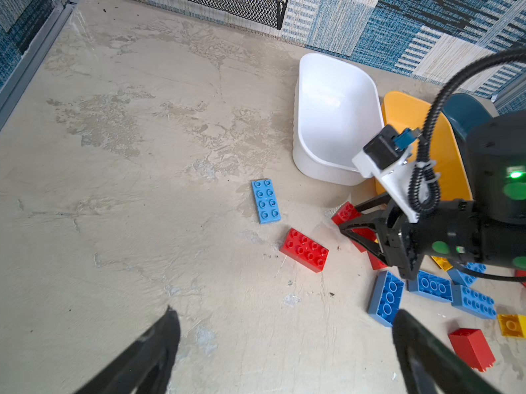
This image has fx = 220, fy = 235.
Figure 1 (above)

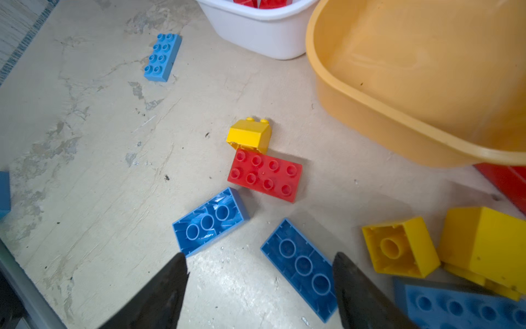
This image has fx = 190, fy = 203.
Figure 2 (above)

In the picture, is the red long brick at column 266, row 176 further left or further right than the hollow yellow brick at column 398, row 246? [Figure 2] Left.
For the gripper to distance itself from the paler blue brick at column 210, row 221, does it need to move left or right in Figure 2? Right.
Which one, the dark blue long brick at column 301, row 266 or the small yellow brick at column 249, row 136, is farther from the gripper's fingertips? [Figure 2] The small yellow brick.
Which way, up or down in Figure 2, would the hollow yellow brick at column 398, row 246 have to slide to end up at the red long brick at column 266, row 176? Up.
